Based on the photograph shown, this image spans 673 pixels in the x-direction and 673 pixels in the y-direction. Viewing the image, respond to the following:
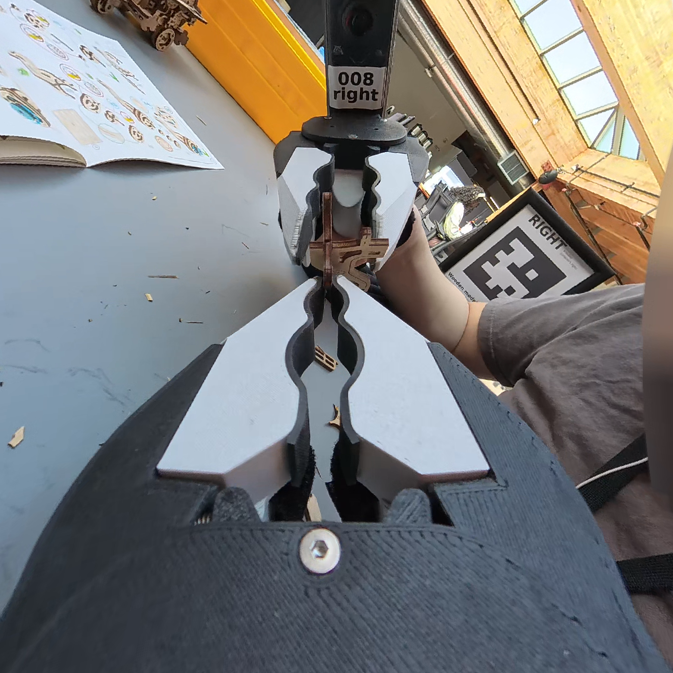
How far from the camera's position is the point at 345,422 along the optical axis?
0.076 m

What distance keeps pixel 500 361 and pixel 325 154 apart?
1.005ft

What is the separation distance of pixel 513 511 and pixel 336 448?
169 millimetres

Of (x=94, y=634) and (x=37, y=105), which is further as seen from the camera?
(x=37, y=105)

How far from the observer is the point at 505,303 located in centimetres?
41.7

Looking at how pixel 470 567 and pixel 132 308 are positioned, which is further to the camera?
pixel 132 308

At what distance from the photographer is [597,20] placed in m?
3.067

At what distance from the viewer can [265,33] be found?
40.3 centimetres

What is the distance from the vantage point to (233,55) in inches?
16.64

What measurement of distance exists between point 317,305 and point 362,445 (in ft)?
0.205

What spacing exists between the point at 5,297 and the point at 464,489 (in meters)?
0.161

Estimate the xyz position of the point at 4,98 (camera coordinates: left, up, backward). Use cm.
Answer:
(15.0, 10.9, -14.6)

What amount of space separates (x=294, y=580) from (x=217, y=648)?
0.011 meters

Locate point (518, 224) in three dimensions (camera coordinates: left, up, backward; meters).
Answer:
(-0.405, 0.254, -0.758)

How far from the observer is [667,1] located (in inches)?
115.87

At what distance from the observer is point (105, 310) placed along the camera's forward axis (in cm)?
15.1

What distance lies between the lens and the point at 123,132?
8.52 inches

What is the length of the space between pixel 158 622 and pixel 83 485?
3.1 centimetres

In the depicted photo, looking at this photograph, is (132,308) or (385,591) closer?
(385,591)

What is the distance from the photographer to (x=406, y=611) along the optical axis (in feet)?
0.156

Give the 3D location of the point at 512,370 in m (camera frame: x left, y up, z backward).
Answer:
(-0.196, -0.034, -0.393)
